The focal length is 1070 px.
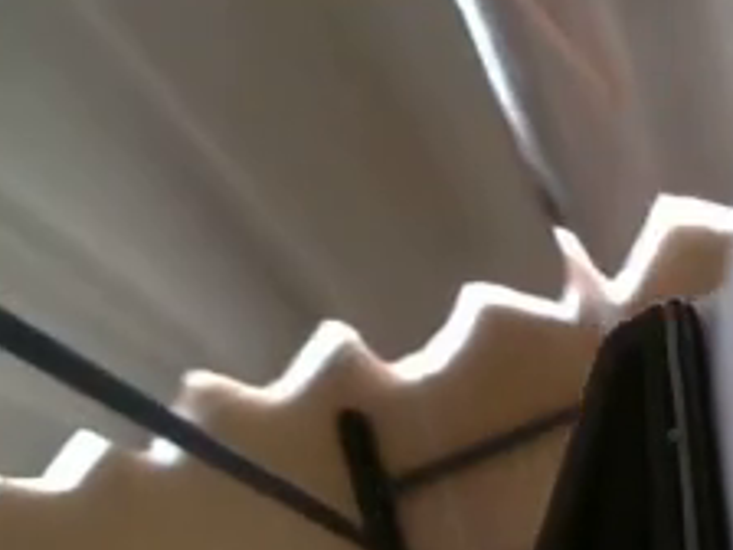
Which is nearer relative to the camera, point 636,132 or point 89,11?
point 89,11

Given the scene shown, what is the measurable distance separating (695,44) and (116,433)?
2.900 feet

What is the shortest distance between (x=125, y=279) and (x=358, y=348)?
1.209 feet

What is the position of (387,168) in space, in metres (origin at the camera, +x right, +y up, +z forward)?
(0.027, 0.110, 1.156)

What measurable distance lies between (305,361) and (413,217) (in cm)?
32.2

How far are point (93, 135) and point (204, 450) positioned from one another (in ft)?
0.94

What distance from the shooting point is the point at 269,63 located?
0.98 m

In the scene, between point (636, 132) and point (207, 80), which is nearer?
point (207, 80)

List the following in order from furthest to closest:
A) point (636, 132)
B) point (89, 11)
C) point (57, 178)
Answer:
1. point (636, 132)
2. point (57, 178)
3. point (89, 11)

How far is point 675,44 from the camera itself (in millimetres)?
1066

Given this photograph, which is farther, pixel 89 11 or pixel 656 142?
pixel 656 142

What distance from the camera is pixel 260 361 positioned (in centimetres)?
144.0

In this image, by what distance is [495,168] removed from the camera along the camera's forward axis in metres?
1.14

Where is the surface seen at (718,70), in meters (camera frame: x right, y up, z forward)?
(0.360, 0.214, 1.079)

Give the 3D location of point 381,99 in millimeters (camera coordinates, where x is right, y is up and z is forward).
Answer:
(19, 165, 1060)

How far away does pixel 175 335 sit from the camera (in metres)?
1.33

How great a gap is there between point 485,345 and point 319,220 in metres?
0.36

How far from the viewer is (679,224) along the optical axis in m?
1.38

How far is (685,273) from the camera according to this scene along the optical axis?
4.439ft

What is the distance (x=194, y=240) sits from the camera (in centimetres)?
117.8

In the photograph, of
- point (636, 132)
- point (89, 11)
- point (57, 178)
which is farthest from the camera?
point (636, 132)

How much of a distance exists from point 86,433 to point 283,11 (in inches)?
30.99

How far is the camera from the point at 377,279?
4.231 ft
